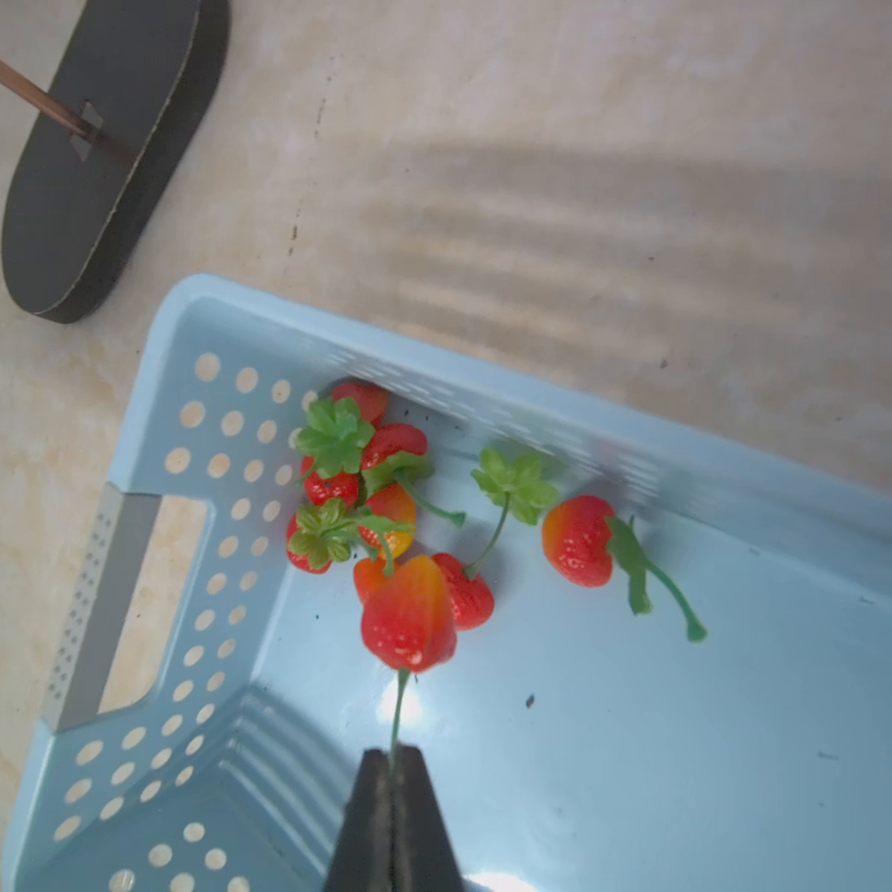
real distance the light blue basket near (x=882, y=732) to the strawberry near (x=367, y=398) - 16.4 centimetres.
